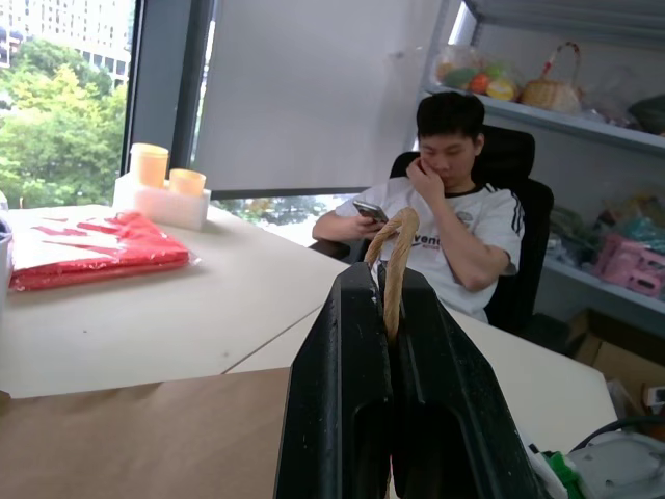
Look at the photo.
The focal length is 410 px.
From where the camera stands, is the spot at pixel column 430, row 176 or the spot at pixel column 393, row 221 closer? The spot at pixel column 393, row 221
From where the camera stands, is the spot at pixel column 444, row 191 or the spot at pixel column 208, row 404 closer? The spot at pixel column 208, row 404
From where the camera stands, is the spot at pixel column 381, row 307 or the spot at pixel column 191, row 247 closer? The spot at pixel column 381, row 307
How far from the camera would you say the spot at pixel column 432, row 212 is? 1.008 meters
